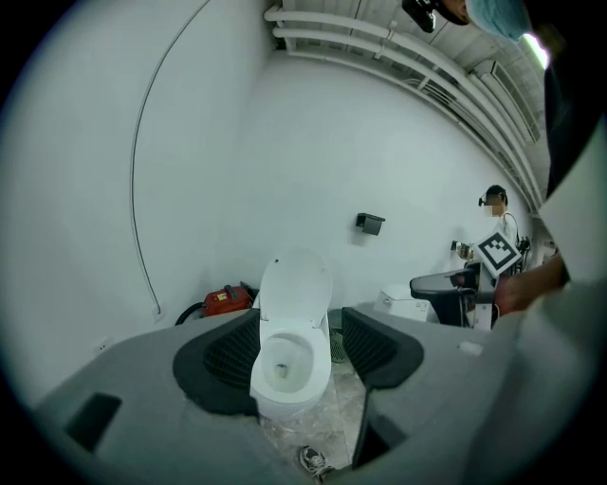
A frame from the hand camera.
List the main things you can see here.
Toilet, gripper jaws, red and black object, wall holder, pipes, people, square marker, shoe
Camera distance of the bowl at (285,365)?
Roughly 66.0 cm
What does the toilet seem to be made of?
It looks like glossy white ceramic, possibly with a plastic seat and lid.
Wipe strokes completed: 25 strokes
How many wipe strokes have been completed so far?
25 strokes have been completed.
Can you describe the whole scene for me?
A wide fisheye view shows a plain, pale-walled room with a toilet in the middle, seen between the dark jaws of a gripper. A red and black object sits on the floor to the left, and a dark holder is fixed to the wall. On the right are people, one holding equipment with a black and white square marker, and pipes run along the ceiling.
